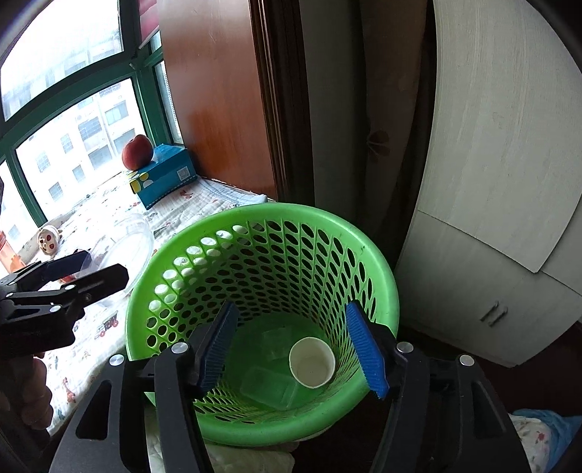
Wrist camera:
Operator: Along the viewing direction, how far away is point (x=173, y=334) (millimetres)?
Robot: 236 millimetres
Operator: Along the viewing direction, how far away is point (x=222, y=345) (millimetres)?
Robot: 88 millimetres
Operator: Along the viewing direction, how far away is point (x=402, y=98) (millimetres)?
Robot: 403 millimetres
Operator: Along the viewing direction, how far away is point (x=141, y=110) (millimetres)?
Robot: 671 millimetres
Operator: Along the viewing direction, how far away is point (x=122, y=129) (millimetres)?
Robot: 660 millimetres
